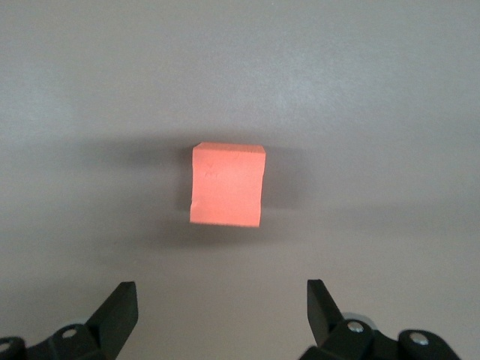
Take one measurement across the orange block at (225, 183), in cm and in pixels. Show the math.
True size ≈ 5.8 cm
Endpoints: (192, 182), (261, 186)
Apparent size = √((261 − 192)² + (186 − 182)²) = 69 px
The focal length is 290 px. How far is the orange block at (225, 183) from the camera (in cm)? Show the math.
Depth = focal length × true size / apparent size = 290 × 5.8 / 69 = 24.4 cm
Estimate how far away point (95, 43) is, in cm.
26.5
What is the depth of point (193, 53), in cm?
26.6
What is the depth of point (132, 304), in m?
0.14
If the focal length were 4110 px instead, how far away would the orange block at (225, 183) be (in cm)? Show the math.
Depth = focal length × true size / apparent size = 4110 × 5.8 / 69 = 345.5 cm
